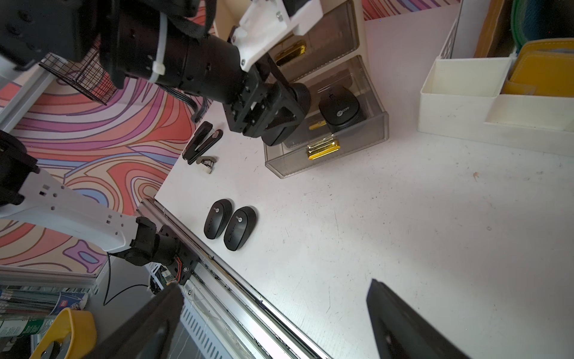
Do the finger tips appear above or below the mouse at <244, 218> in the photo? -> Below.
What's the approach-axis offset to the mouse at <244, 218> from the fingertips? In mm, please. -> 301 millimeters.
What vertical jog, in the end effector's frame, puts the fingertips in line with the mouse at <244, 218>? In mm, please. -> Down 187 millimeters.
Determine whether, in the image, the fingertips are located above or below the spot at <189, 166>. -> Below.
